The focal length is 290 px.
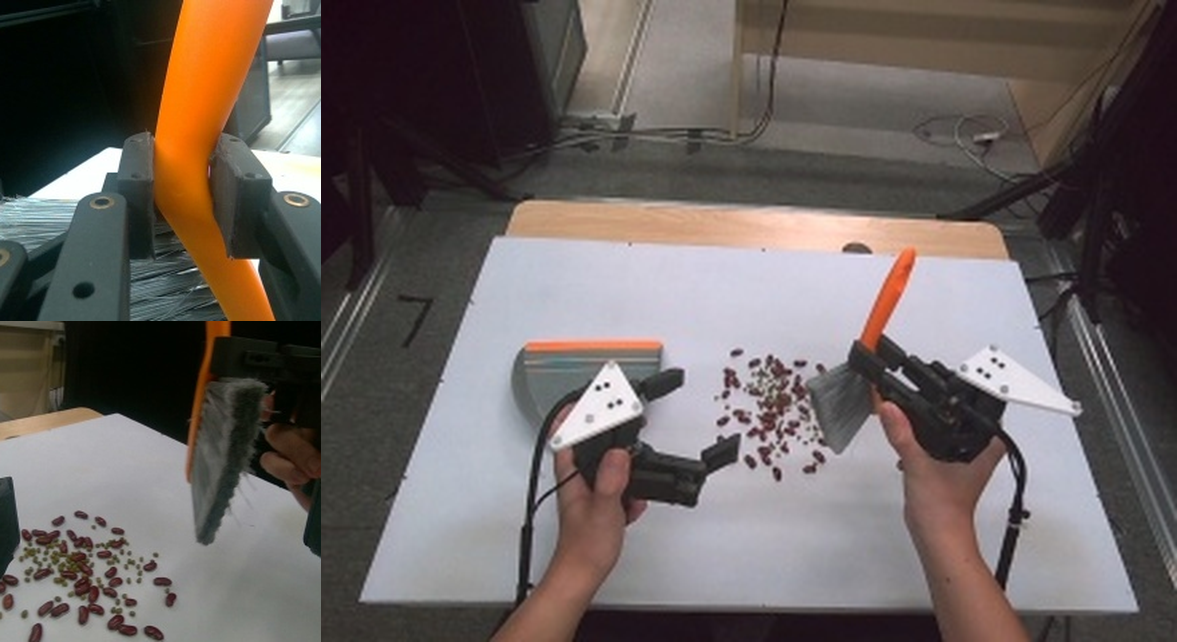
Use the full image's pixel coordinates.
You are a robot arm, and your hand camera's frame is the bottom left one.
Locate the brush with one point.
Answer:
(222, 455)

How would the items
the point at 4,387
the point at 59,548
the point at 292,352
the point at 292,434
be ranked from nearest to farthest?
the point at 292,352 → the point at 292,434 → the point at 59,548 → the point at 4,387

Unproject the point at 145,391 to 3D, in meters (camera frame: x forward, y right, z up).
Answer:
(1.074, -0.057, 0.331)

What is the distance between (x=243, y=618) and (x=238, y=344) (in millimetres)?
230

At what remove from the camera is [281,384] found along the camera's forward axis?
0.22 meters

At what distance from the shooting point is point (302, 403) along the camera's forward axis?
21.3 centimetres

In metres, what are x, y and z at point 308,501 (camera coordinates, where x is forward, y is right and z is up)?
(0.249, 0.119, -0.016)

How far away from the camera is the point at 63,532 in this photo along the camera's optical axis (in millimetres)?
306

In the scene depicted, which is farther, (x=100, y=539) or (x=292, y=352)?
(x=100, y=539)

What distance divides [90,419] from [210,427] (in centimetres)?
49.5

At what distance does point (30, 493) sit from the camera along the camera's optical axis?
347mm

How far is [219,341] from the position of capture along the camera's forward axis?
0.18 meters

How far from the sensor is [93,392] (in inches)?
52.20

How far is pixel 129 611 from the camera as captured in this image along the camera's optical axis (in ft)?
0.81

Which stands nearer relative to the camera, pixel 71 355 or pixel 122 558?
pixel 122 558

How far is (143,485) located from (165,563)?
5.79 inches

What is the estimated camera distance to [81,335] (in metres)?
1.28

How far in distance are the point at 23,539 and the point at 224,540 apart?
0.764 ft
